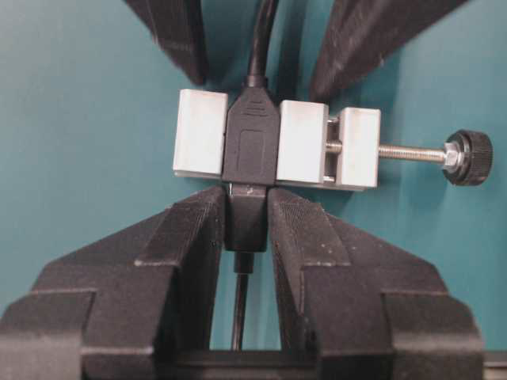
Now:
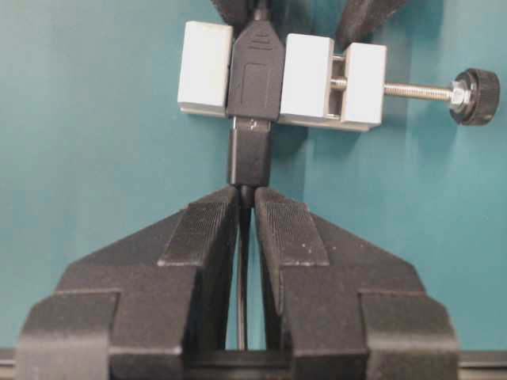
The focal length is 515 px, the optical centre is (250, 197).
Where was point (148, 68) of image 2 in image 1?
[141, 132]
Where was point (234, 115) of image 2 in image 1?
[230, 182]
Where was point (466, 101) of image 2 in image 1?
[460, 163]
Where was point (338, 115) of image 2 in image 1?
[333, 177]
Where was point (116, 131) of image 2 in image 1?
[110, 196]
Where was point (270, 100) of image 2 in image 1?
[266, 165]
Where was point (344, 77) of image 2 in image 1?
[339, 141]
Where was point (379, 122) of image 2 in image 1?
[374, 185]
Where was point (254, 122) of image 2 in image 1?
[250, 188]
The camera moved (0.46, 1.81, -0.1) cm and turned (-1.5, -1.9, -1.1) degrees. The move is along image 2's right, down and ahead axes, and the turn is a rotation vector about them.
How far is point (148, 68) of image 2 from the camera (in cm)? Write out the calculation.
Same point in image 1: (141, 132)
Lens distortion: small
Corrected for the turn = (141, 132) rotated by (1.5, 1.9, 1.1) degrees = (160, 117)
Disparity in y = 117 − 68 = 49 px
Pixels from centre = 117 − 197 = -80 px
Depth = (focal length × move down − pixels from centre × move ahead) / disparity = (515 × 1.81 − (-80) × (-0.1)) / 49 = (932.15 − 8) / 49 = 924.15 / 49 = 18.9 cm
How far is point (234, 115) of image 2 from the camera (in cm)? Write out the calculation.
Same point in image 1: (230, 182)
Lens distortion: small
Corrected for the turn = (230, 182) rotated by (1.5, 1.9, 1.1) degrees = (247, 168)
Disparity in y = 168 − 115 = 53 px
Pixels from centre = 168 − 197 = -29 px
Depth = (focal length × move down − pixels from centre × move ahead) / disparity = (515 × 1.81 − (-29) × (-0.1)) / 53 = (932.15 − 2.9) / 53 = 929.25 / 53 = 17.5 cm
